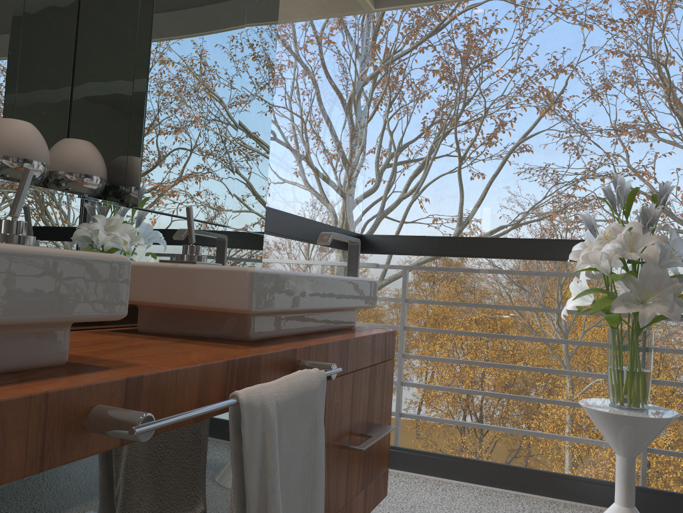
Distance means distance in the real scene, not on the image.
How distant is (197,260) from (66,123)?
581 mm

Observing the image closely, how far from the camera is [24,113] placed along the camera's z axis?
4.42 feet

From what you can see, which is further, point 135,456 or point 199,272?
point 199,272

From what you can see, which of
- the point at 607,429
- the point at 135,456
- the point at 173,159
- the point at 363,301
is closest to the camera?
the point at 135,456

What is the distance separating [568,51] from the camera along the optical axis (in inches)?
181

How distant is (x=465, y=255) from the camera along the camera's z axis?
267cm

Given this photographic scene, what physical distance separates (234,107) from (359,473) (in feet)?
3.50

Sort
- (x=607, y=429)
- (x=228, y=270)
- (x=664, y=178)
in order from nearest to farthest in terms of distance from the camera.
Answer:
(x=228, y=270) < (x=607, y=429) < (x=664, y=178)

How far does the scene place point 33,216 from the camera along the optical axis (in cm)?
112

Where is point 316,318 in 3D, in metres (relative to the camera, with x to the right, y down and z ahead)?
(-0.06, 0.17, 1.49)

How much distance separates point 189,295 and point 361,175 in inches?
161

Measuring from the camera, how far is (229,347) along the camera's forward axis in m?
1.08

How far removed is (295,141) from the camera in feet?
53.1

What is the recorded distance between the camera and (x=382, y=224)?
17.4 feet

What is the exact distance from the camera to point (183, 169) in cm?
151

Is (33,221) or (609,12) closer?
(33,221)

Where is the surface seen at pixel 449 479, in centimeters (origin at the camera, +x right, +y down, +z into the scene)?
(48, 101, 263)

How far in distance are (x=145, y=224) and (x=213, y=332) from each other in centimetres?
37

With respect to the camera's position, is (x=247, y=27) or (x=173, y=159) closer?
(x=173, y=159)

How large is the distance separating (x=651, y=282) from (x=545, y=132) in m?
2.99

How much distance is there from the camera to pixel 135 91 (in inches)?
54.8

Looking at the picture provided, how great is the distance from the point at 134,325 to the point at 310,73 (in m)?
10.2

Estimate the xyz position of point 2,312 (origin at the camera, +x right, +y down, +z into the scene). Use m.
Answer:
(-0.36, 0.07, 0.62)
